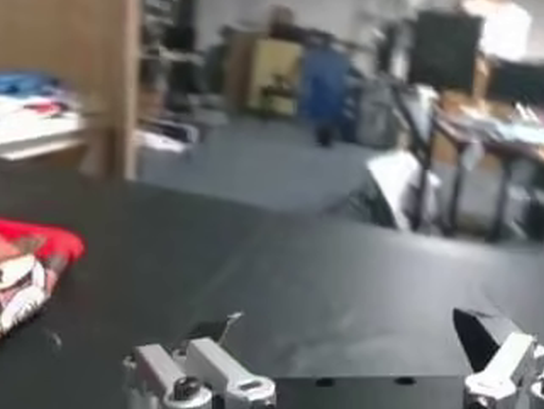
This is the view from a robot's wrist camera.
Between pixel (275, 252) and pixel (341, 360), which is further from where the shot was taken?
Pixel (275, 252)
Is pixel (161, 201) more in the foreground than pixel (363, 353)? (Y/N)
N
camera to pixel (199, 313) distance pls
42.2 centimetres
